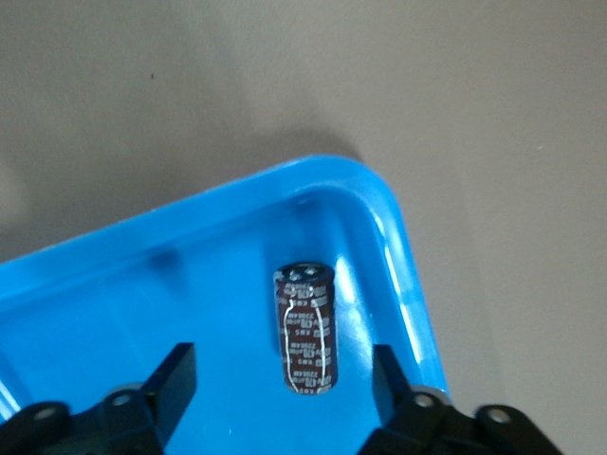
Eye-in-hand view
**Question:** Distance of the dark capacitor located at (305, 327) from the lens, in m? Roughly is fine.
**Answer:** 0.17 metres

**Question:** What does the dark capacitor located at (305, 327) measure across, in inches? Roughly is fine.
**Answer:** 1 inch

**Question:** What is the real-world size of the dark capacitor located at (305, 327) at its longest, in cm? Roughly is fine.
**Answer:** 7 centimetres

